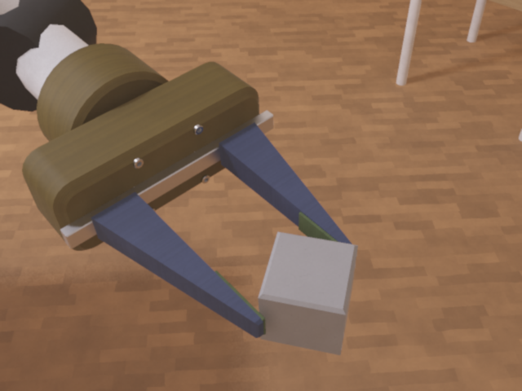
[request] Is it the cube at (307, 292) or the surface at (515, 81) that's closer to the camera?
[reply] the cube at (307, 292)
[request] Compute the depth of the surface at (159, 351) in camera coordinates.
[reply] approx. 41.8 in
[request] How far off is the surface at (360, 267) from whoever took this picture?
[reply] approx. 47.8 in
